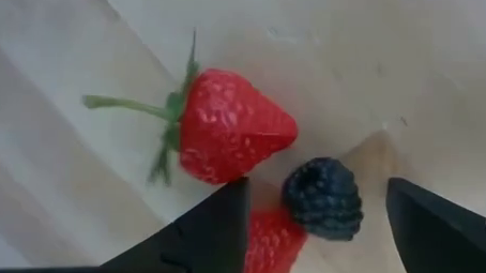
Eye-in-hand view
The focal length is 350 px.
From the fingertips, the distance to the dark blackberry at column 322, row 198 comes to 0.5 cm.
